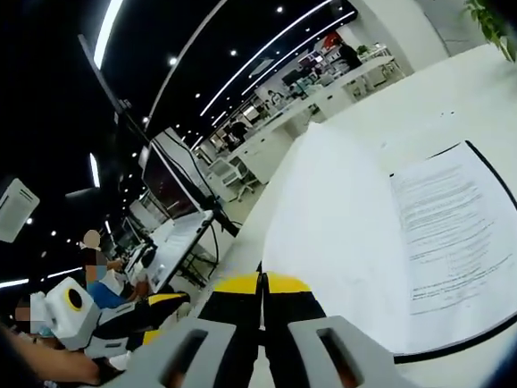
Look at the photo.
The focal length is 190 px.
- Would you say pixel [242, 151] lies more than 7300mm from where the camera is?
- no
- distance camera pixel [171, 171]
- 435mm
- I need the actual distance from pixel [396, 198] to pixel [242, 151], not the on-screen one.
- 2890mm
- Where along the depth axis is pixel [263, 216], counting from the camera?
- 580mm
- What is the distance between the camera and pixel [357, 158]?
- 441mm
- Quick one: pixel [396, 198] nearer the lens than pixel [365, 70]?
- yes
- Estimate how far from the lens pixel [324, 111] is.
- 2065mm
